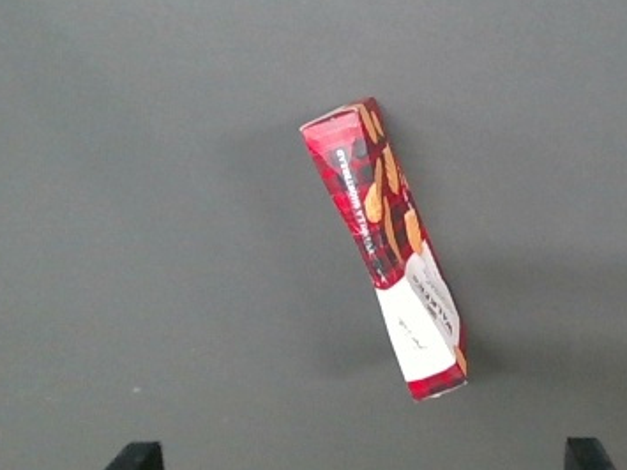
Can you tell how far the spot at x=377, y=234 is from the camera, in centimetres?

45

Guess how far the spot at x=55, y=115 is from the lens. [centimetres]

59

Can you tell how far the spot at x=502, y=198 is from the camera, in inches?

21

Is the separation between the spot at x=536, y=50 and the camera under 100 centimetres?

Yes.

